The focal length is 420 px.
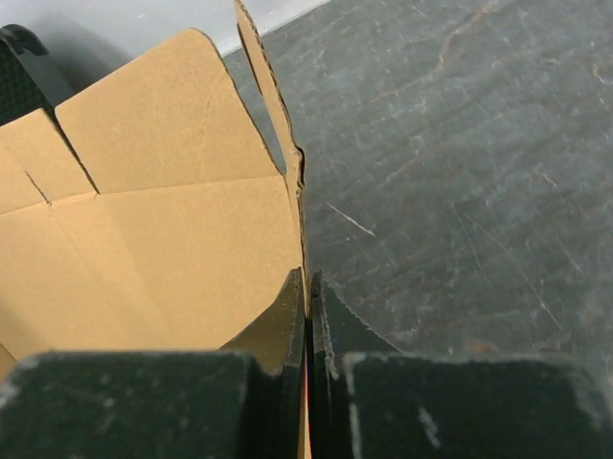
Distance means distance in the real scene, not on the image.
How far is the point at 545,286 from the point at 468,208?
0.08m

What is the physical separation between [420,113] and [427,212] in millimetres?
104

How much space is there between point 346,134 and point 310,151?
0.05 m

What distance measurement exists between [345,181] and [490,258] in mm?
165

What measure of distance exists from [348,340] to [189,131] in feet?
0.42

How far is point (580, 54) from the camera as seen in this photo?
0.32 metres

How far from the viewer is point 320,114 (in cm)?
47.4

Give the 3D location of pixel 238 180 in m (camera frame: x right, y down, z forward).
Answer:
(-0.030, -0.022, 0.182)

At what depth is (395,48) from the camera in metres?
0.44

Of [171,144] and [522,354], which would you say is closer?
[171,144]

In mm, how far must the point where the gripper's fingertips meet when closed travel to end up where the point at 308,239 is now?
275

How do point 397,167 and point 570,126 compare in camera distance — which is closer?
point 570,126

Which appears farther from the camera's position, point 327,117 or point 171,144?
point 327,117

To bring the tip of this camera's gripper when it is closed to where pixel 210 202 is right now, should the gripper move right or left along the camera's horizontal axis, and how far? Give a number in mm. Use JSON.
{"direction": "left", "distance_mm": 47}

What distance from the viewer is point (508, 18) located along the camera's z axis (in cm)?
37.2

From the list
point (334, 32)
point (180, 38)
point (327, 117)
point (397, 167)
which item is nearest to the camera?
point (180, 38)

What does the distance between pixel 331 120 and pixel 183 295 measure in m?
0.29

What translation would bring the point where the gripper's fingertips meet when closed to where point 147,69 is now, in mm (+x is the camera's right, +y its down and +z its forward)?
(-65, -82, 17)

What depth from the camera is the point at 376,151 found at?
1.345 ft

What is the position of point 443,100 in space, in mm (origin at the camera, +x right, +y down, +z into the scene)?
(129, -120, 383)

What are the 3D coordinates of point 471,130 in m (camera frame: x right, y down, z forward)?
(0.144, -0.086, 0.357)

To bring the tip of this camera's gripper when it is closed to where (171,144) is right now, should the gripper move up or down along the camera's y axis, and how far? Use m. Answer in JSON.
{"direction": "up", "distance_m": 0.055}

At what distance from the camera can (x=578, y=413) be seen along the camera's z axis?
0.100 feet

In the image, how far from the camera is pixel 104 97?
0.19 meters

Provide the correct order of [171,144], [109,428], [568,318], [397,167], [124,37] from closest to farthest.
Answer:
[109,428]
[171,144]
[568,318]
[397,167]
[124,37]

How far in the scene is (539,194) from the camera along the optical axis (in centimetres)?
30.7

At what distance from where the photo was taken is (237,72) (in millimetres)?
605
